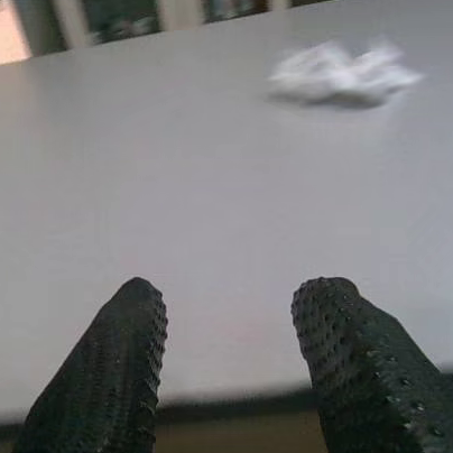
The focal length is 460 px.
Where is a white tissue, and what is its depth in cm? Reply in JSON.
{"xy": [320, 73], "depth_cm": 28.5}
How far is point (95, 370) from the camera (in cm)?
6.3
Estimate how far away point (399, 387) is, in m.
0.06
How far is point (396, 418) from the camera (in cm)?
5.7
